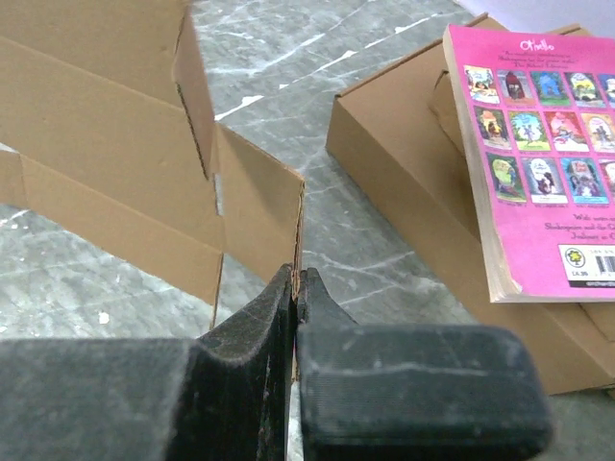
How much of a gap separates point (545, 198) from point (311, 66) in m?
0.266

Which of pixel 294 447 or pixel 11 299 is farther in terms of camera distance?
pixel 11 299

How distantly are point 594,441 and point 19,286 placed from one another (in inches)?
16.44

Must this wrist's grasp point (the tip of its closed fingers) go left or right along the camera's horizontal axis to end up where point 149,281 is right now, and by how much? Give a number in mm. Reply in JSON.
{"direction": "left", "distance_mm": 121}

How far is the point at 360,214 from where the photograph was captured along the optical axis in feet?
1.036

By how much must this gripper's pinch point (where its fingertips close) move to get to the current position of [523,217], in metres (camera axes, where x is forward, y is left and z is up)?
(0.057, -0.118, 0.022)

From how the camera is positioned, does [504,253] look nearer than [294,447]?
No

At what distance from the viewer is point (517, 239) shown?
19.9 cm

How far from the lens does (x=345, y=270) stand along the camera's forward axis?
0.294m

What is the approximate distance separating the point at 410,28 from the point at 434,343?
1.525ft

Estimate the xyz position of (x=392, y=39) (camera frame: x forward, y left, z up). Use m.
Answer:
(0.412, -0.085, 0.206)

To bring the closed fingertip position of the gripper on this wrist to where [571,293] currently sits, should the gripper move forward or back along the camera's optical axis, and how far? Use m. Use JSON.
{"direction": "forward", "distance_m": 0.039}

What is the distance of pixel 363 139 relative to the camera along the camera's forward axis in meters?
0.285

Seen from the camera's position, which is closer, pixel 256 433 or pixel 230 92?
pixel 256 433

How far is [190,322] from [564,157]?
0.879 ft

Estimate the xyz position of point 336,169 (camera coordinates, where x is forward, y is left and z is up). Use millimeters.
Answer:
(334, -19, 51)

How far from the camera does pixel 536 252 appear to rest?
197 mm

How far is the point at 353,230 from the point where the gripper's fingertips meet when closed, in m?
0.164

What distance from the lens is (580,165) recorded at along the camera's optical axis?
0.224m

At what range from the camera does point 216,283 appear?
264 mm

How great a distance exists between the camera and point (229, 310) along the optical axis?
276 mm

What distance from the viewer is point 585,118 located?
24.0 cm

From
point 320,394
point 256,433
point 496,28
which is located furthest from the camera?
point 496,28

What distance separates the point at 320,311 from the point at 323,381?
6.6 centimetres

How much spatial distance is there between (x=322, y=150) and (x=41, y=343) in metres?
0.321

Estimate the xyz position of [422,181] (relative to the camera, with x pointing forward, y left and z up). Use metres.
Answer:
(0.260, -0.074, 0.032)

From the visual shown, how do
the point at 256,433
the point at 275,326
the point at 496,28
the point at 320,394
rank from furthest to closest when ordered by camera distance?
1. the point at 496,28
2. the point at 275,326
3. the point at 256,433
4. the point at 320,394
